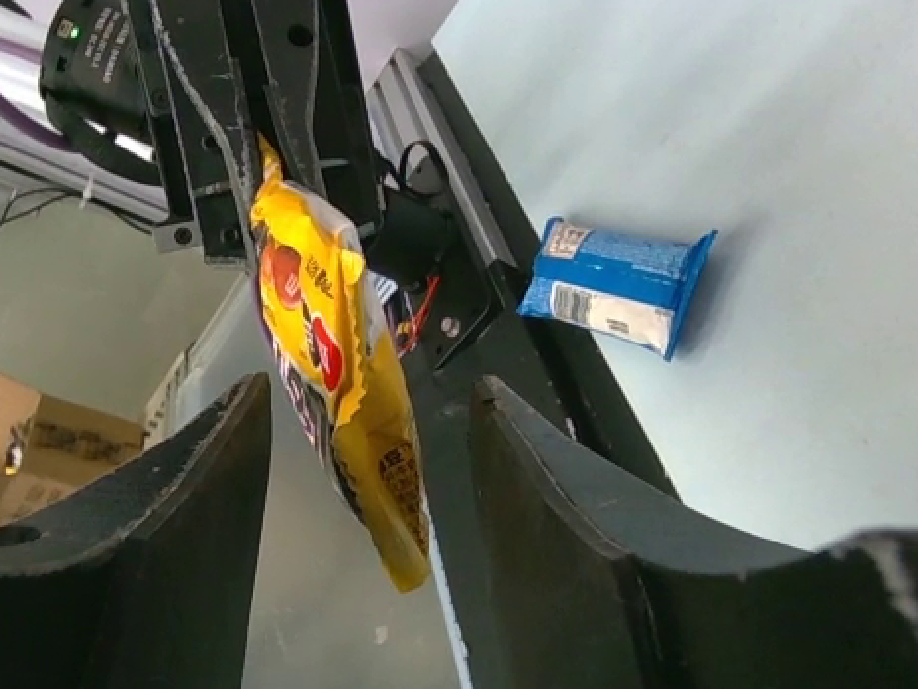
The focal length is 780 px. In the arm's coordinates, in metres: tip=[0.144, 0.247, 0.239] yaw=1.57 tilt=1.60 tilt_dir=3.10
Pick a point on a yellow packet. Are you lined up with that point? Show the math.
Yellow packet: pixel (341, 377)
Spot straight below the gripper: (368, 385)
Gap right in the image ≈ 0.012 m, after correcting for the viewing angle (in raw pixels, the point is left of the landing spot)
Gap up in the image ≈ -0.010 m
Image right, in the arm's axes = (cos(yaw), sin(yaw)) = (cos(1.57), sin(1.57)) = (0.001, 1.000)
Image up, in the arm's axes = (-sin(yaw), cos(yaw)) = (-1.000, 0.001)
Move = gap right * image right + gap up * image up = 0.012 * (0.001, 1.000) + (-0.010) * (-1.000, 0.001) = (0.010, 0.012) m
Target = tip + move = (0.144, 0.247) + (0.010, 0.012) = (0.154, 0.259) m
Length of the move = sqrt(0.010^2 + 0.012^2) = 0.016 m
Lined up (within 0.02 m)? 0.016 < 0.02, so yes
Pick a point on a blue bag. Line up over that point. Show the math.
Blue bag: pixel (606, 282)
Spot straight below the gripper: (368, 385)
Gap right in the image ≈ -0.068 m, after correcting for the viewing angle (in raw pixels, the point is right of the landing spot)
Gap up in the image ≈ 0.188 m
Image right, in the arm's axes = (cos(yaw), sin(yaw)) = (cos(1.57), sin(1.57)) = (0.001, 1.000)
Image up, in the arm's axes = (-sin(yaw), cos(yaw)) = (-1.000, 0.001)
Move = gap right * image right + gap up * image up = -0.068 * (0.001, 1.000) + 0.188 * (-1.000, 0.001) = (-0.188, -0.068) m
Target = tip + move = (0.144, 0.247) + (-0.188, -0.068) = (-0.044, 0.179) m
Length of the move = sqrt((-0.188)^2 + (-0.068)^2) = 0.200 m
Lined up to begin with (within 0.02 m)? 0.200 >= 0.02, so no
